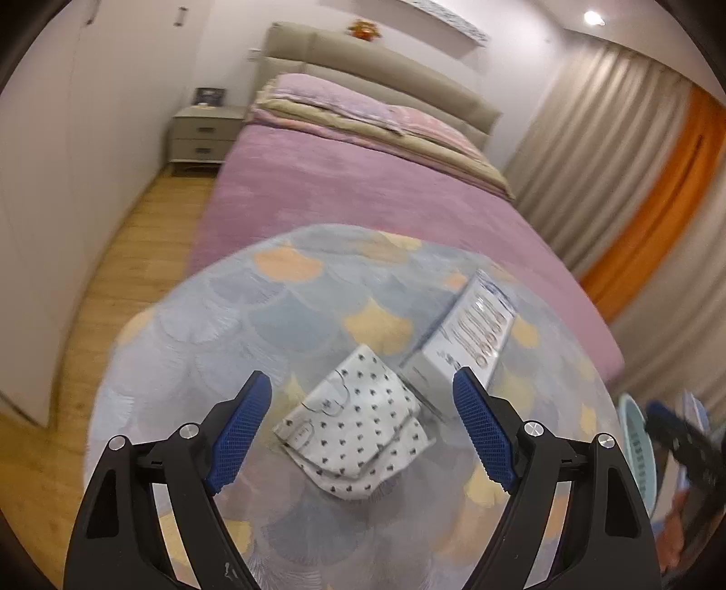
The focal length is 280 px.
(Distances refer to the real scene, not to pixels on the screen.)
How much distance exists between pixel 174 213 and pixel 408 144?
50.73 inches

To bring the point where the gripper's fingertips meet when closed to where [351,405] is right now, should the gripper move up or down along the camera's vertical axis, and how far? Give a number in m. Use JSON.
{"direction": "down", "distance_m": 0.028}

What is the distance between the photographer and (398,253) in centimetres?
30.2

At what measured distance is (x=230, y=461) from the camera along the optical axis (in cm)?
6.9

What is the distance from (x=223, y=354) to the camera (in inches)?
6.21

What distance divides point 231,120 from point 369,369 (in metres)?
1.777

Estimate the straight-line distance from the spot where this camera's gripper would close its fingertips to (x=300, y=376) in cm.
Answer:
5.7

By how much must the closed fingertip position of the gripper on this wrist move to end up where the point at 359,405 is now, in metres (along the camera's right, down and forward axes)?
(-0.002, 0.028, 0.029)

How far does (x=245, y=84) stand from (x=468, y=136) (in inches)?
68.68

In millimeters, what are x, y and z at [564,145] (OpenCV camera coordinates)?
(1674, -1297, 1597)

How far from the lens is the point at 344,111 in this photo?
1152mm

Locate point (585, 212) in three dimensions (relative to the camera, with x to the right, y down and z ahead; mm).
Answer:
(1661, -658, 1515)

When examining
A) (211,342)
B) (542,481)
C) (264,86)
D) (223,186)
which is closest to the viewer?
(542,481)

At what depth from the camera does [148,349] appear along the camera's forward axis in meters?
0.138

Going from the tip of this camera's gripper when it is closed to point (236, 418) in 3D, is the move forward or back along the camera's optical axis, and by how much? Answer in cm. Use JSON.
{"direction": "back", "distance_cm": 5.2}

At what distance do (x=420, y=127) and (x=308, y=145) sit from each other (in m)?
0.740

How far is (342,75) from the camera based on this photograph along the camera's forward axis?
1.352m

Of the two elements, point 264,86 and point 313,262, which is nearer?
point 313,262

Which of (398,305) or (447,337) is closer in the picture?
(447,337)

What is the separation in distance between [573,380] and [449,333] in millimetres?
249

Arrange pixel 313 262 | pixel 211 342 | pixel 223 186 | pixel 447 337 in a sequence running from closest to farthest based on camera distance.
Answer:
pixel 211 342
pixel 447 337
pixel 313 262
pixel 223 186

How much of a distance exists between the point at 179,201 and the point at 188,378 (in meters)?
1.569

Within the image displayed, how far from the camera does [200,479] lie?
0.166 ft

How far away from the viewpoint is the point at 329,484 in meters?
0.134

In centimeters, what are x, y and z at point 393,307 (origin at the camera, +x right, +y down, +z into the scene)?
(2.6, 0.6, 24.2)

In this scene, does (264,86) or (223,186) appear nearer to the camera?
(223,186)

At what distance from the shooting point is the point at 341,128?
115.3 centimetres
